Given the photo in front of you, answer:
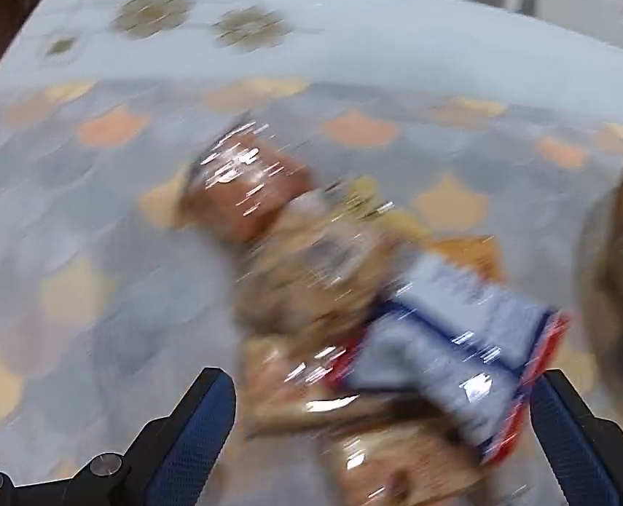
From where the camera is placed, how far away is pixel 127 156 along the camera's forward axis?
0.304 m

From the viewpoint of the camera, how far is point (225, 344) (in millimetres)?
255

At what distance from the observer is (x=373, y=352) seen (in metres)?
0.201

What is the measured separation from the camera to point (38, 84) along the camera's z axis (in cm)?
34.2

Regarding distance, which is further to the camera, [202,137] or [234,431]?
[202,137]

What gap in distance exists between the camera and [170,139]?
12.37 inches

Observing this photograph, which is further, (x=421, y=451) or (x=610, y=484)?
(x=421, y=451)

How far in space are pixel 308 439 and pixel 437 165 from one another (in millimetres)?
217

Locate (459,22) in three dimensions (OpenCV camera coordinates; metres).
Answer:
(0.162, -0.268, 0.447)

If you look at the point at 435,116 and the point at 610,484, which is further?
the point at 435,116

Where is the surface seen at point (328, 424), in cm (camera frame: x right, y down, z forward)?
(0.7, 8.8, 21.8)

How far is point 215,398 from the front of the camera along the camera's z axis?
0.107 meters

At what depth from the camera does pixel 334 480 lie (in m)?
0.225

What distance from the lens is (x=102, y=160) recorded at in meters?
0.301

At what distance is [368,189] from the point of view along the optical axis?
0.301 metres

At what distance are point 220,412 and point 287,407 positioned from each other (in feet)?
0.366

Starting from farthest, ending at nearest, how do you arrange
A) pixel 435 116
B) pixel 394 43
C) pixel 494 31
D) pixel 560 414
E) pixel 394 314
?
pixel 494 31, pixel 394 43, pixel 435 116, pixel 394 314, pixel 560 414

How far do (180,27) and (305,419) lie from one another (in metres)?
0.378

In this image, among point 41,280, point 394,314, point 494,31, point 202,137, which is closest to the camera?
point 394,314

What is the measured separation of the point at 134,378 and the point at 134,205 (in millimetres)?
115

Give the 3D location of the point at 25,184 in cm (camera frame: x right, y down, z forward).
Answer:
(-21.8, -5.1, 28.6)

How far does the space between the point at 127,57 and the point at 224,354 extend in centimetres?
29.5

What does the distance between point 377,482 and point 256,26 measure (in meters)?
0.404
